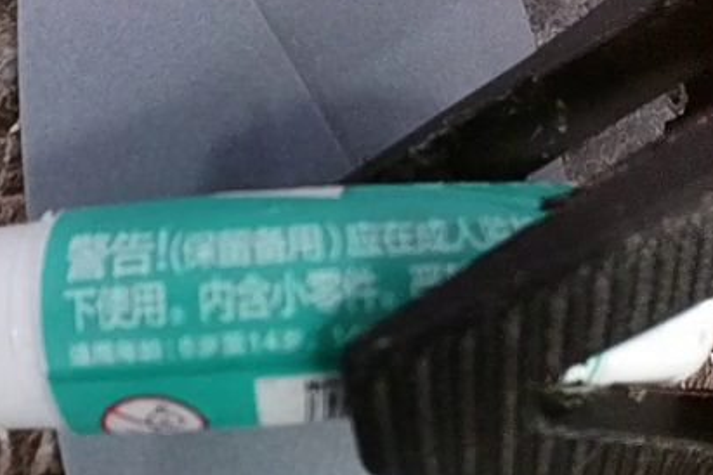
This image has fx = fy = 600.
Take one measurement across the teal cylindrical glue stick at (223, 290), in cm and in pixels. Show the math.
Physical size: about 2.1 cm
Opposite edges: (217, 196), (233, 426)
Size in pixels = sqrt((233 - 217)^2 + (426 - 196)^2) = 231 px
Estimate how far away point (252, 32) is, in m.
0.099
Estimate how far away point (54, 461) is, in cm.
8.7
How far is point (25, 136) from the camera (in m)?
0.086
